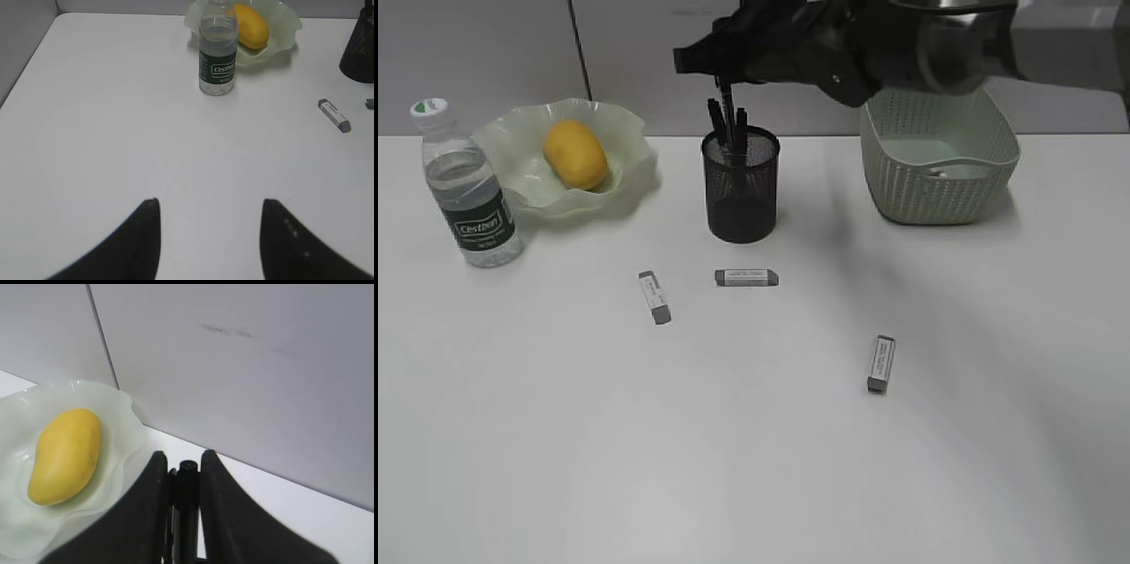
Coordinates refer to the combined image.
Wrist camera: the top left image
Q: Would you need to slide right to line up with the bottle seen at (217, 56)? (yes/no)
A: yes
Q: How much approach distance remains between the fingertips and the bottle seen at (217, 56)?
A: About 373 mm along the axis.
